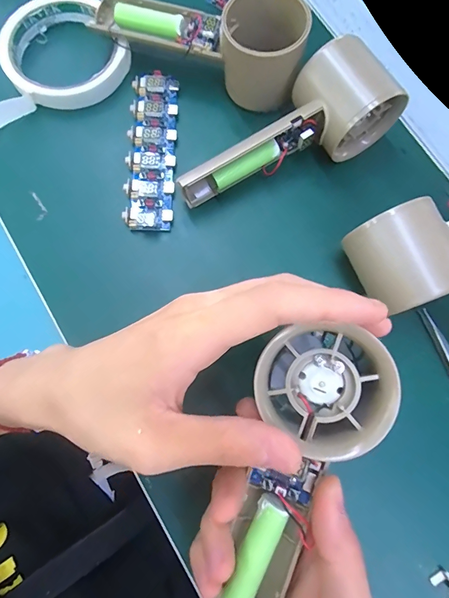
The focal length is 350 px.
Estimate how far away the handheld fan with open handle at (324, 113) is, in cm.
23.8
